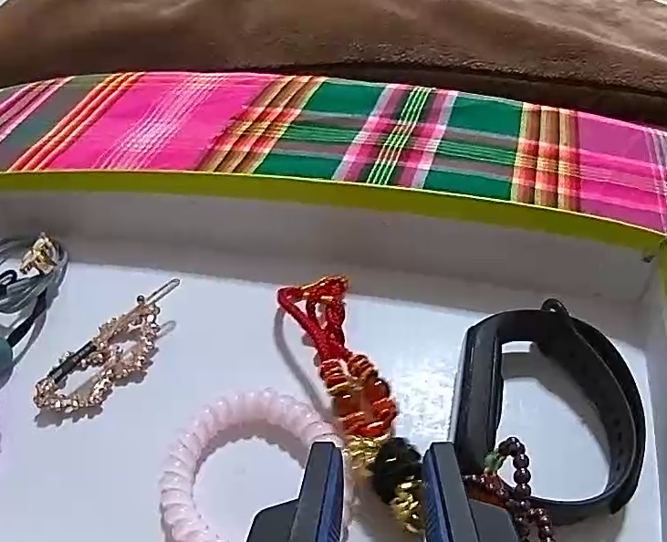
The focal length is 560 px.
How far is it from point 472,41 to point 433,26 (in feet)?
0.152

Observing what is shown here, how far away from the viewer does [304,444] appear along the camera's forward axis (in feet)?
0.488

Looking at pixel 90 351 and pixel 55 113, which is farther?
pixel 55 113

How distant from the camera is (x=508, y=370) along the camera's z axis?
16.4cm

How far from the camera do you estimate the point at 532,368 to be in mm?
164

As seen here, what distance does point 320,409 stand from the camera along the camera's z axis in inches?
6.27

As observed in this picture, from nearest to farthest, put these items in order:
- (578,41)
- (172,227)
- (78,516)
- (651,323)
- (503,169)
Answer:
(78,516) < (651,323) < (172,227) < (503,169) < (578,41)

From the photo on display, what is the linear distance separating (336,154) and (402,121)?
0.045 metres

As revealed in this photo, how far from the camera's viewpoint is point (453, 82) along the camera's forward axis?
561mm

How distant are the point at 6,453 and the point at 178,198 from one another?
10.9 cm

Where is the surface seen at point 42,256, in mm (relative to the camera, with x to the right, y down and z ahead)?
(-112, -7, 195)

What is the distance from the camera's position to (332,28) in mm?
594

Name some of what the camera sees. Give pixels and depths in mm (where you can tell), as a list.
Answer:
- pink coil bracelet (218, 466)
- gold hair clip (104, 361): 174 mm
- black watch band (574, 402)

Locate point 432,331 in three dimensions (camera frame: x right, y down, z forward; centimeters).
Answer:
(3.2, 1.9, 17.8)

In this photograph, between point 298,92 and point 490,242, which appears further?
point 298,92

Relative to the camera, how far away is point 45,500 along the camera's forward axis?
141 millimetres

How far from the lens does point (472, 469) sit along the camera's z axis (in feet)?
0.412
